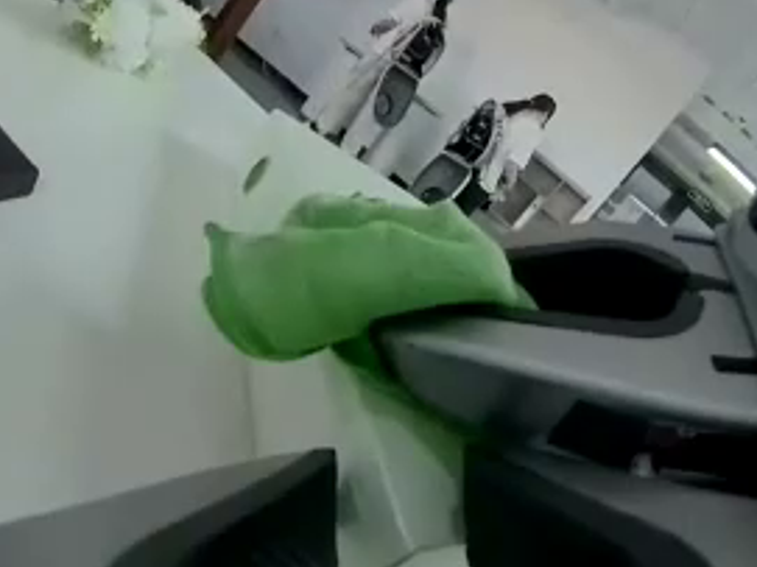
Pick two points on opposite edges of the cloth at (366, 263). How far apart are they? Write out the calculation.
Physical span ~ 8.1 cm
Edge pixels: (202, 298), (491, 237)
Span in the image = sqrt((491 - 202)**2 + (298 - 237)**2) = 295 px
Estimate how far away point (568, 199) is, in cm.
324.8
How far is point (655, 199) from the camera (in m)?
5.01
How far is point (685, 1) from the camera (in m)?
2.49
